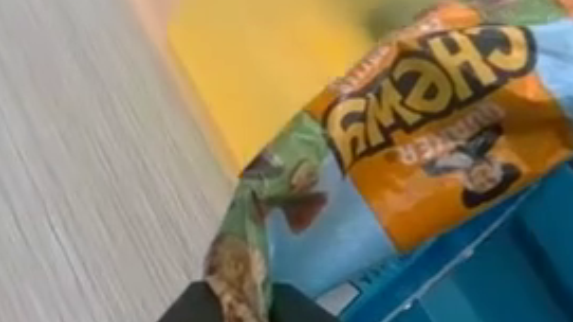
Q: What depth does the camera see the point at (x=409, y=94) at? In cm, please. Use a full sentence.
A: The distance between the lens and the point at (x=409, y=94) is 10.1 cm.
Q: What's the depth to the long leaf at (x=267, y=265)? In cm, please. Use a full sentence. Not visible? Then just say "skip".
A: skip
Q: Locate an orange-and-blue granola bar and estimate the distance from the camera (cm). Not visible? Then just say "skip".
A: (x=461, y=73), 10.1 cm
Q: i need the depth for the point at (x=43, y=200)
In cm, please. Use a full sentence.
A: The distance between the lens and the point at (x=43, y=200) is 31.3 cm.
